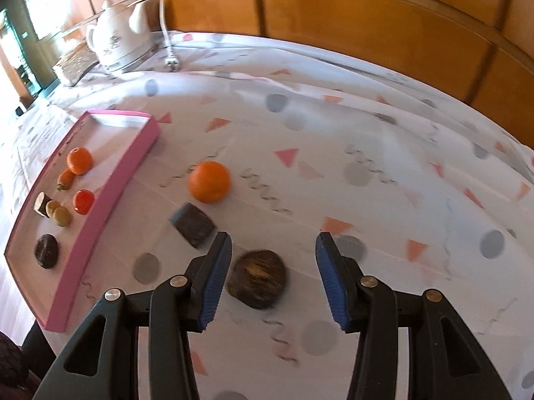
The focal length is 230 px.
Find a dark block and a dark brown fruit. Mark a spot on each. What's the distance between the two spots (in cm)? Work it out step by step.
Dark block: at (192, 223), depth ≈ 17.7 cm
Dark brown fruit: at (258, 278), depth ≈ 15.8 cm
Gap in the image plane ≈ 6.6 cm
Depth gap = 17.7 - 15.8 = 1.9 cm
Total distance = sqrt(gap in the image plane^2 + depth gap^2) = sqrt(6.6^2 + 1.9^2) = 6.9 cm
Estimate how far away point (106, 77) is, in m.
0.436
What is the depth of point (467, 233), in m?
0.167
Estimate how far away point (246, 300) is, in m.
0.156
